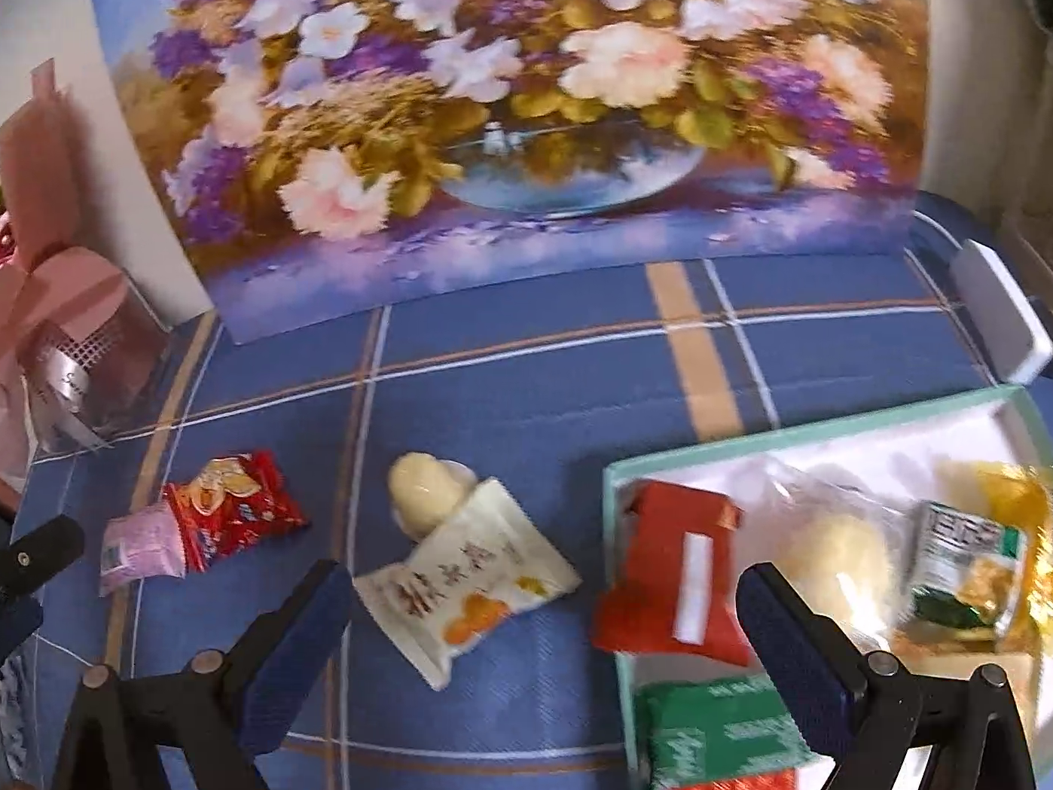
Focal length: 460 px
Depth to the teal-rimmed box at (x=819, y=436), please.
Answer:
19.8 cm
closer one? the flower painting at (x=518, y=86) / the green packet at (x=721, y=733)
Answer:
The green packet
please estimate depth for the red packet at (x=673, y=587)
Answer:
15.2 cm
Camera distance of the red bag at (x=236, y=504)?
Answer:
21.2 cm
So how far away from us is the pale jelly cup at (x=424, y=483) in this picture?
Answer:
20.6 cm
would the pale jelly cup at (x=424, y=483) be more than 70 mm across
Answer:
Nope
